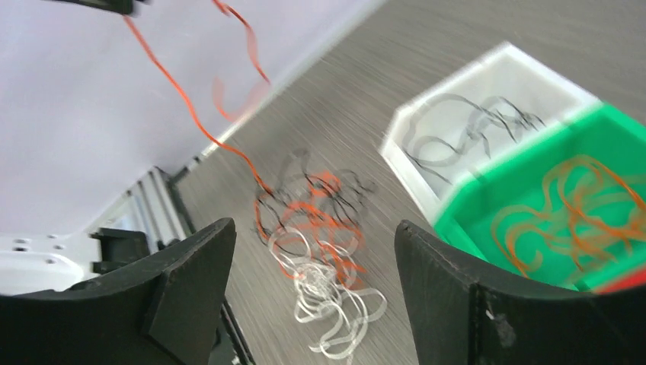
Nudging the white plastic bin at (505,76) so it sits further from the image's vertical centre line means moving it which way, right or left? Right.
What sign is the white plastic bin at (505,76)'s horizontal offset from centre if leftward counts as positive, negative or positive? Negative.
